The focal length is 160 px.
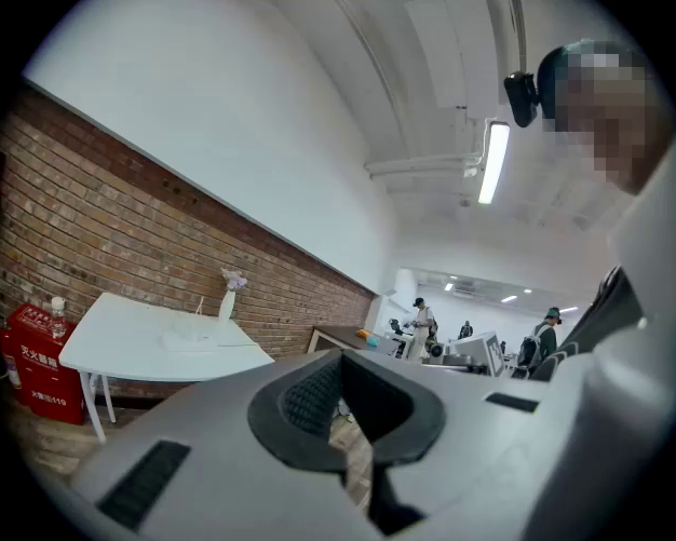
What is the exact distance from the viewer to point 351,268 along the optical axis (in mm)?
2012

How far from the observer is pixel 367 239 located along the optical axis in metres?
2.264

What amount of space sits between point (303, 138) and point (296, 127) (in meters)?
0.106

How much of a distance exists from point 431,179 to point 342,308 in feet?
7.728

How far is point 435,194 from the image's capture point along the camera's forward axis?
2.366m

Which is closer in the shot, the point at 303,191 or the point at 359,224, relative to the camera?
the point at 303,191

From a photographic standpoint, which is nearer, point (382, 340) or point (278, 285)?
point (278, 285)

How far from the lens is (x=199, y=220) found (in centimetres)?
77.5

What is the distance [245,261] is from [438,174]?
2.196 m

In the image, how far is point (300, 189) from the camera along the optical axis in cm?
118.7

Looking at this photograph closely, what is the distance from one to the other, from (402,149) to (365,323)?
2976 millimetres

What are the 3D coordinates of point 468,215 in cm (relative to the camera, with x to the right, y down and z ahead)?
(252.7, -107.6, 258.2)

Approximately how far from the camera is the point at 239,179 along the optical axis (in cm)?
80.0

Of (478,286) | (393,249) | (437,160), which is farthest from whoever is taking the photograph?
(478,286)

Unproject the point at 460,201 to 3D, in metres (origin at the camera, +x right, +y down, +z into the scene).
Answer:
(1.822, -1.034, 1.981)

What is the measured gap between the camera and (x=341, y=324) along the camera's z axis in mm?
2327

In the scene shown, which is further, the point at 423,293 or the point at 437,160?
the point at 423,293

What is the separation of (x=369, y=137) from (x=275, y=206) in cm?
175.4

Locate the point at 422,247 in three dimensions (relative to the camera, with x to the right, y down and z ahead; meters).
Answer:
(1.712, -0.460, 3.059)

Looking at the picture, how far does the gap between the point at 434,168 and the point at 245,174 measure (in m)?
1.968

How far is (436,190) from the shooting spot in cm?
224.3

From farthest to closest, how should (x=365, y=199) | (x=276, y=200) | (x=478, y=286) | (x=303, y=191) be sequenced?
(x=478, y=286), (x=365, y=199), (x=303, y=191), (x=276, y=200)

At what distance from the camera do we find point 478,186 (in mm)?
1771
